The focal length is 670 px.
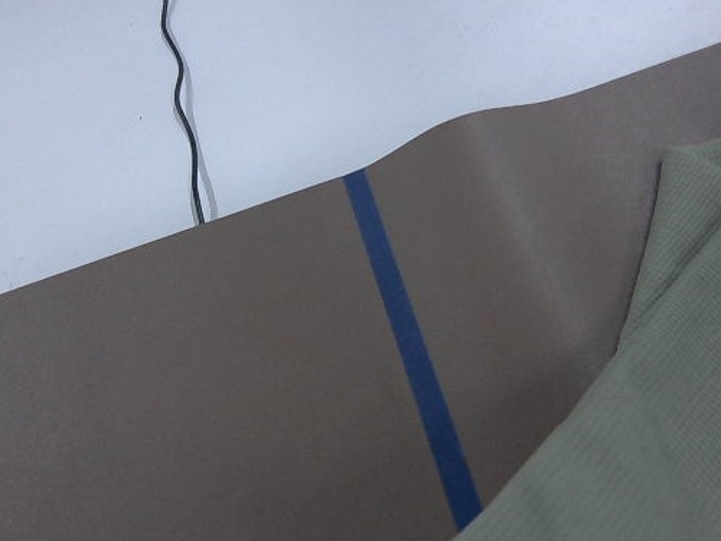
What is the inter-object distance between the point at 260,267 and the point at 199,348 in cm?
4.2

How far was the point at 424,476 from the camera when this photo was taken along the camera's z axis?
0.776ft

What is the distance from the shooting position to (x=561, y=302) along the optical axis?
0.836 ft

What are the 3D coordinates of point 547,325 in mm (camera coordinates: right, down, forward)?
(69, 20, 252)

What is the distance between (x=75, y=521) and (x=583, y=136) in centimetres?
25.5

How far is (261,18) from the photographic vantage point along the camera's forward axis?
513mm

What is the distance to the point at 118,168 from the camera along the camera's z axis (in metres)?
0.470

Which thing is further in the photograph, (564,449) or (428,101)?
(428,101)

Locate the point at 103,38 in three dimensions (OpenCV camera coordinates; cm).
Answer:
(-21.1, -19.0, 53.7)

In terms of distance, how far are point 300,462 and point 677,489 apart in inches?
4.94

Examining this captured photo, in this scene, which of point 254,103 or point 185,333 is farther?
point 254,103

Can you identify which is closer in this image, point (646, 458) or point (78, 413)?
point (646, 458)

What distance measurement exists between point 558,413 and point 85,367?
0.191 meters

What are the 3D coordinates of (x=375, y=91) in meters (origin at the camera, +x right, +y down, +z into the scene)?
(0.010, -0.123, 0.458)

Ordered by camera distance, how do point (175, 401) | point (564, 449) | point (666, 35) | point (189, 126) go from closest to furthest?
point (564, 449) < point (175, 401) < point (666, 35) < point (189, 126)

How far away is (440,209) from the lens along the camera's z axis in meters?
0.282

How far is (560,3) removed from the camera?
46.1 centimetres

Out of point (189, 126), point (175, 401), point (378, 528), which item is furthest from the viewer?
point (189, 126)

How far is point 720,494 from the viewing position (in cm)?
21.7

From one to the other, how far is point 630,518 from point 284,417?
0.401ft

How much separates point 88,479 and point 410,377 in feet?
0.432

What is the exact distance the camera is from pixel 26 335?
0.969 ft

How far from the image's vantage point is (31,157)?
490 mm
